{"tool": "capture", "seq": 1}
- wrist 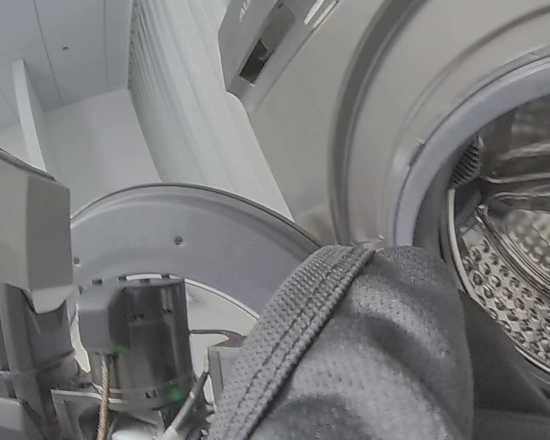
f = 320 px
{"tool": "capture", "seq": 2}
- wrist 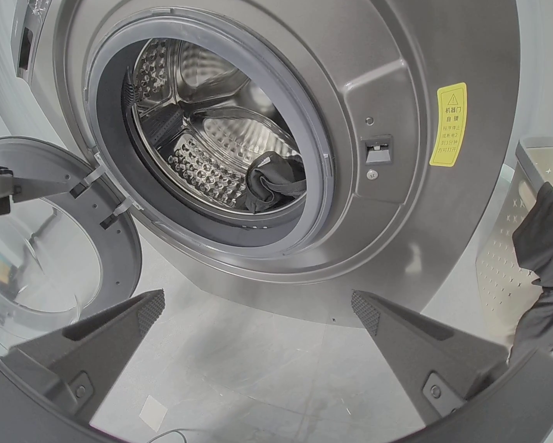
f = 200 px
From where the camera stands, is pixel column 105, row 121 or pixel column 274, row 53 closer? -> Pixel column 274, row 53.
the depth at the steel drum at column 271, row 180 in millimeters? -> 301 mm.
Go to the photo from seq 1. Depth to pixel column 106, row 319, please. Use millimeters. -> 143 mm.
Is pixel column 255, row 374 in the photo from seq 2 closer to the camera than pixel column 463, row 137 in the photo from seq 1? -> No.
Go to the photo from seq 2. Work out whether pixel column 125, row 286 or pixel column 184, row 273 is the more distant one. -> Pixel column 184, row 273.
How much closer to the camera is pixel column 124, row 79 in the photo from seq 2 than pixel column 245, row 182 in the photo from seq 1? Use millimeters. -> 1613 mm.
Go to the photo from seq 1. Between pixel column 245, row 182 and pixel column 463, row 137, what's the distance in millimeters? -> 1660 mm.
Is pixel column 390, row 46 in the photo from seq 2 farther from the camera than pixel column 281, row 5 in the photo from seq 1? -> No.
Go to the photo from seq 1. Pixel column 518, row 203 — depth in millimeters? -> 403 mm.
